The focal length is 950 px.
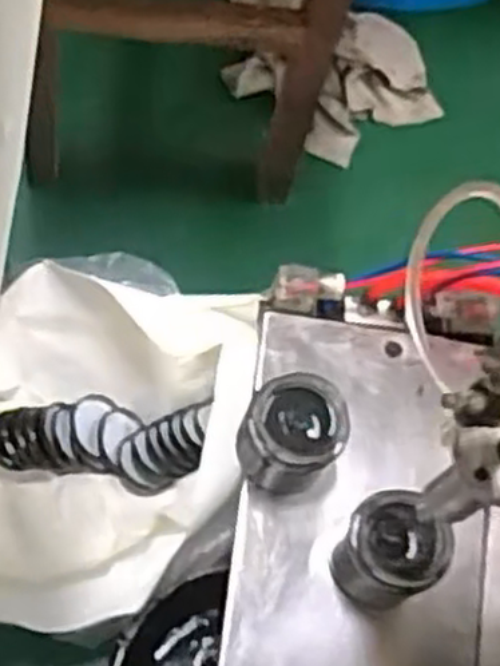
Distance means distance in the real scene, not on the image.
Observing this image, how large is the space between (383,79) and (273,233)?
0.763 ft

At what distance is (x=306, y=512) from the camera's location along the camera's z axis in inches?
25.88

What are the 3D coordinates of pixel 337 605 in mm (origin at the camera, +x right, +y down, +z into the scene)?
(60, 184, 638)

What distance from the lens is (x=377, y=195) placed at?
117.9cm

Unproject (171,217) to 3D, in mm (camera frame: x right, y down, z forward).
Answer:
(-89, -125, 1092)

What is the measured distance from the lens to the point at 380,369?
2.364 ft

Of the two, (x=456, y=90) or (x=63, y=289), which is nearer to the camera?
(x=63, y=289)

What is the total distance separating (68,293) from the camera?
92.8 cm

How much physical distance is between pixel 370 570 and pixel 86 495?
1.376 feet

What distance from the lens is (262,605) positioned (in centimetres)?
61.7

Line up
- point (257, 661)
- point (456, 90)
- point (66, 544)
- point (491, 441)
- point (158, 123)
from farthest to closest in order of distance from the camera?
point (456, 90) > point (158, 123) > point (66, 544) > point (257, 661) > point (491, 441)

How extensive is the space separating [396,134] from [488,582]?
68.6 cm

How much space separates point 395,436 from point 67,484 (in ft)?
1.236

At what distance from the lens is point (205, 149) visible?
113.5 cm

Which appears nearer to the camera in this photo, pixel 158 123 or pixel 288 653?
pixel 288 653

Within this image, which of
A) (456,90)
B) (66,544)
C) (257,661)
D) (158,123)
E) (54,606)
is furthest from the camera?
(456,90)

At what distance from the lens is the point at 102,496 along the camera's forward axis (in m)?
0.933

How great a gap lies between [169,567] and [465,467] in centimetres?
45.1

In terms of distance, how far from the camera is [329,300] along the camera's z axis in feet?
2.408

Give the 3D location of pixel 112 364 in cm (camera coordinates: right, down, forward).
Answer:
(-13.9, 3.1, 96.4)

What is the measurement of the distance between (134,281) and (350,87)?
0.402 m

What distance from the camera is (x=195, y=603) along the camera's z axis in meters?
0.909

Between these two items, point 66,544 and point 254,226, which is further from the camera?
point 254,226
